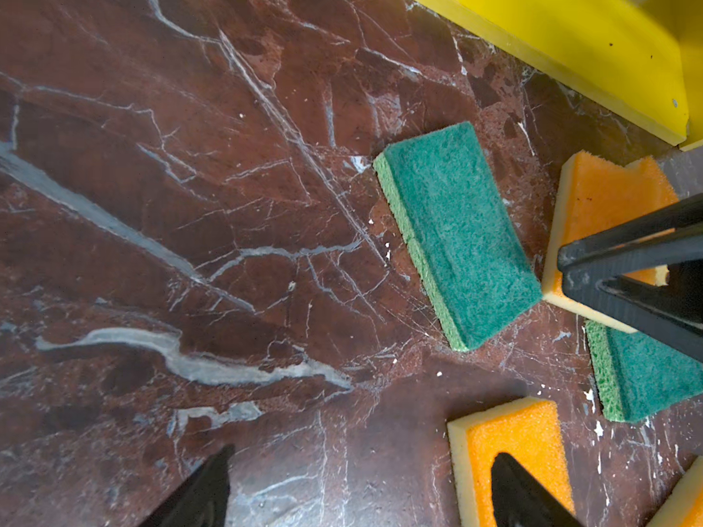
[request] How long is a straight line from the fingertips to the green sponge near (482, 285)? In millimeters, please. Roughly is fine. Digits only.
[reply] 131
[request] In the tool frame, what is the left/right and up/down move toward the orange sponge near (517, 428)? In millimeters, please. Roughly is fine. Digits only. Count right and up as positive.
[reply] 91, -62
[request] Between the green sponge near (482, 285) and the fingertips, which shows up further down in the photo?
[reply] the fingertips
